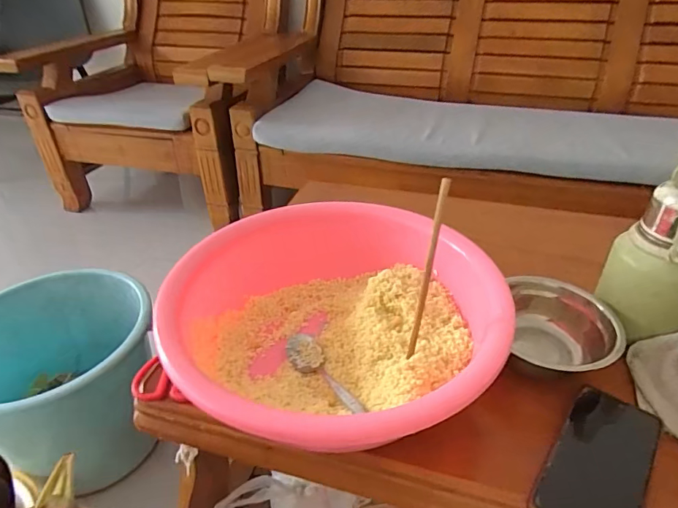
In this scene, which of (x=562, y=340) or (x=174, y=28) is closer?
(x=562, y=340)

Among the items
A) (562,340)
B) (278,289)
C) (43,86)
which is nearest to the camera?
(562,340)

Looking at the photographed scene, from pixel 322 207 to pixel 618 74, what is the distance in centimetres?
131.6

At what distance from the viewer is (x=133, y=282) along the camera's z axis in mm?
877

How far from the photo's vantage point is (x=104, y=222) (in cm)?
191.9

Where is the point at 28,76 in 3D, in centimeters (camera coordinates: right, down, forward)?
(-108.7, -62.3, 158.6)

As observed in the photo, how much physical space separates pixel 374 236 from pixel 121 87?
5.778 feet

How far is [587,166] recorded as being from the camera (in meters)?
1.086

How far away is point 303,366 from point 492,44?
4.722ft

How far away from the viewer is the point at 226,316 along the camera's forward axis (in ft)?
1.823

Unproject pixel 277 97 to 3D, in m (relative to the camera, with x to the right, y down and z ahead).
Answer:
(-0.210, -0.533, 1.541)

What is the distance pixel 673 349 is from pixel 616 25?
132.1 cm

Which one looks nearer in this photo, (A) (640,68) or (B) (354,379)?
(B) (354,379)

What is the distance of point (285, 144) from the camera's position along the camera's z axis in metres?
1.333

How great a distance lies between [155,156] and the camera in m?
1.456

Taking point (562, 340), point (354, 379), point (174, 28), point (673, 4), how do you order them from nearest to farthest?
point (354, 379), point (562, 340), point (673, 4), point (174, 28)

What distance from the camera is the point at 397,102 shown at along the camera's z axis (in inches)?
64.84

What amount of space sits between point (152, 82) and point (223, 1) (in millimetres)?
443

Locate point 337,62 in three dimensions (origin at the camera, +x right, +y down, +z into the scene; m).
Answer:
(-0.004, -0.704, 1.661)

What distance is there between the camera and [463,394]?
0.357 m

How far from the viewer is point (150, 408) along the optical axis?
1.608ft

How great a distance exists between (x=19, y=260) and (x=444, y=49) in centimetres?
186.9

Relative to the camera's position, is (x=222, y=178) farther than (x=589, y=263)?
Yes
